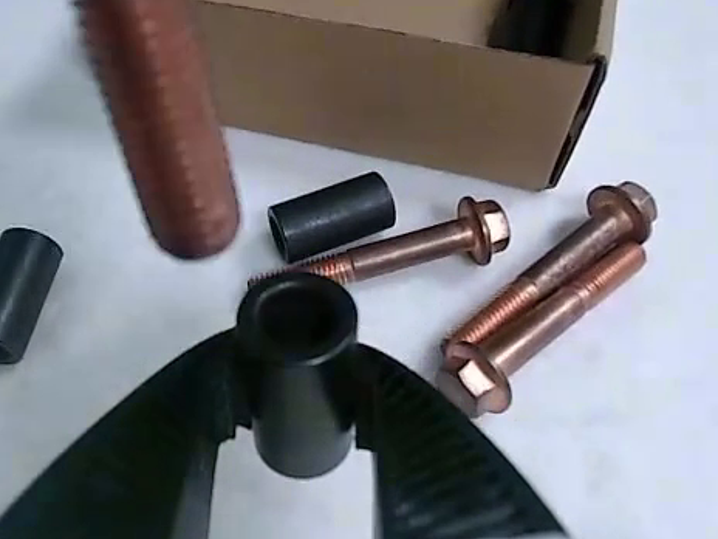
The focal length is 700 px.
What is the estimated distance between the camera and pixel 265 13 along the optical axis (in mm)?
192

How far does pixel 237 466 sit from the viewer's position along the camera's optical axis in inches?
6.81

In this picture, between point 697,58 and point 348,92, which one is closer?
point 348,92

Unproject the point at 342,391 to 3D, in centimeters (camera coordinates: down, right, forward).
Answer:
(2.0, -0.3, 11.5)

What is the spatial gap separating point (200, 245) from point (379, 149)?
16.5 cm

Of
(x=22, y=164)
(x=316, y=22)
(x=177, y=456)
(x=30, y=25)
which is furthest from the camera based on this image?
(x=30, y=25)

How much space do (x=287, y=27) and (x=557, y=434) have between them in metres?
0.13

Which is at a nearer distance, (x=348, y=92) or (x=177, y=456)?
(x=177, y=456)

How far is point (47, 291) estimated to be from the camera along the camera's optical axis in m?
0.19

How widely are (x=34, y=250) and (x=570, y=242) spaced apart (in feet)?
0.49

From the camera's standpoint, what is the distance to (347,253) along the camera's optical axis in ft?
0.65

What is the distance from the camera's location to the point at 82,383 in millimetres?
183

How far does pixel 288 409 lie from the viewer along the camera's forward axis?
0.11 metres

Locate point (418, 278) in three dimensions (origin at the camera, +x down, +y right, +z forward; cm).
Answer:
(0.2, 1.7, 20.5)

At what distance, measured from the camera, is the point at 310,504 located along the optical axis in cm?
16.9

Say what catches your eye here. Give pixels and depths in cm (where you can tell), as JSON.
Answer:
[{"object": "black sleeve", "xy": [300, 347]}, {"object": "box", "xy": [403, 84], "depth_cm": 20.0}]

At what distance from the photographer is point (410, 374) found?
0.390 feet

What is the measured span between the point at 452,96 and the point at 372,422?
118 mm
